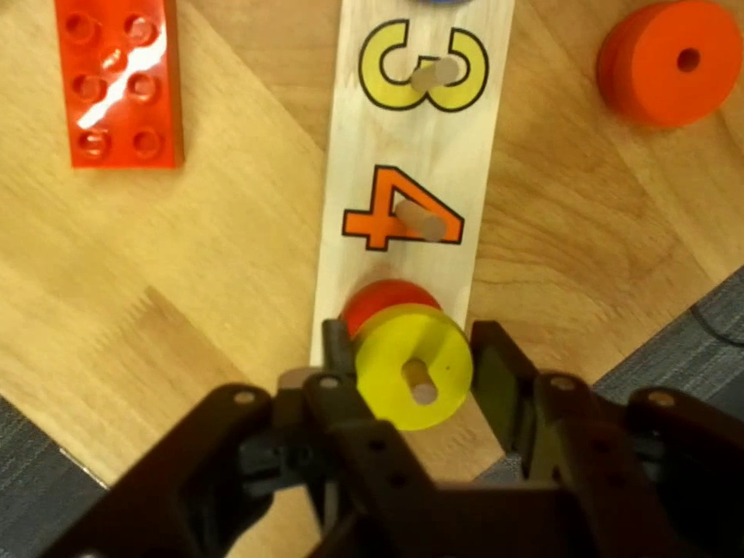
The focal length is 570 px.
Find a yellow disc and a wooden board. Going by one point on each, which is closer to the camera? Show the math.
Yellow disc: at (409, 335), depth ~ 16.4 cm
Wooden board: at (409, 136), depth ~ 19.2 cm
Comparison: 16.4 < 19.2
Closer: yellow disc
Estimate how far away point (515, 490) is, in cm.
9.6
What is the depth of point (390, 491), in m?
0.086
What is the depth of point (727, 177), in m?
0.203
